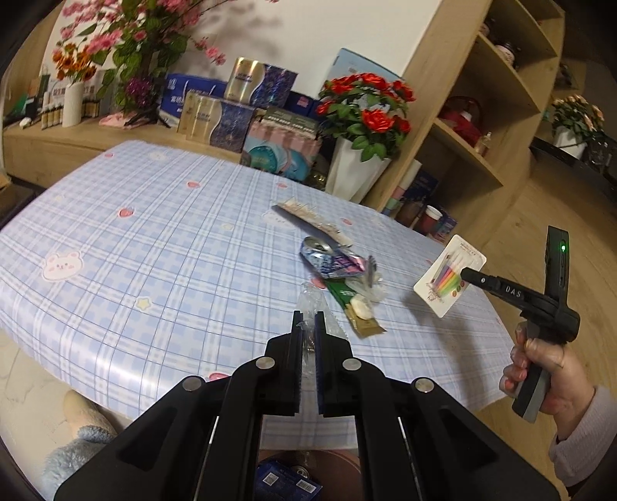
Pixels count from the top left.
1. Can you measure the spot at pixel (122, 354) to the spot at pixel (199, 276) (centimeters)?
13.7 centimetres
2. Looking at this photo, would you say the spot at pixel (122, 354) is nearer to the camera than the spot at pixel (199, 276)? Return a boolean.
true
3. Looking at this photo, what's the depth of the spot at pixel (463, 124) (centimeters)?
66.9 centimetres
4. Is the spot at pixel (462, 118) further back in the scene than the spot at pixel (364, 268)? Return a boolean.
true
5. Please estimate how far the spot at pixel (463, 124) lies from the spot at pixel (364, 268). Give it in centimeters.
80.6 centimetres
